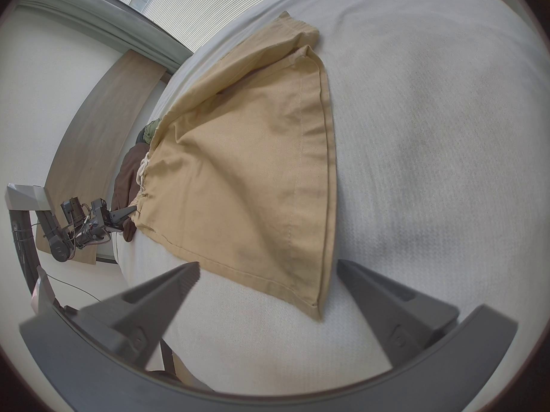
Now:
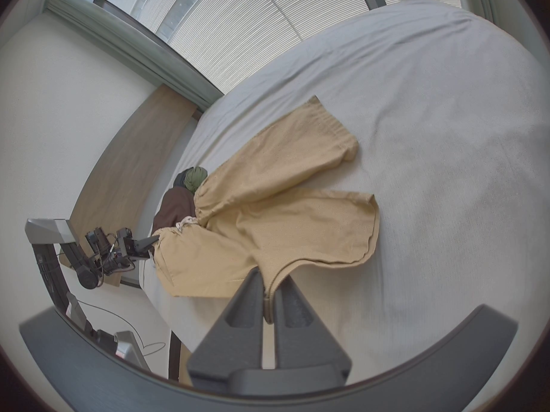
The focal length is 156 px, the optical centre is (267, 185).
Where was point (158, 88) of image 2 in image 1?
[125, 54]
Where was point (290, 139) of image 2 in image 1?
[242, 53]
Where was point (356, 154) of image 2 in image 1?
[317, 42]
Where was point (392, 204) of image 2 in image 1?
[369, 73]
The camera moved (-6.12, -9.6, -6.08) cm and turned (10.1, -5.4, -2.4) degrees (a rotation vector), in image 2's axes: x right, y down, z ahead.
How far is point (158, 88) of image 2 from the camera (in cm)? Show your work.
Same point in image 1: (125, 54)
Lens distortion: too large to triangulate
Depth: about 101.7 cm
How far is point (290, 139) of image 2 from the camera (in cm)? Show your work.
Same point in image 1: (242, 53)
Lens distortion: too large to triangulate
Depth: about 32.9 cm
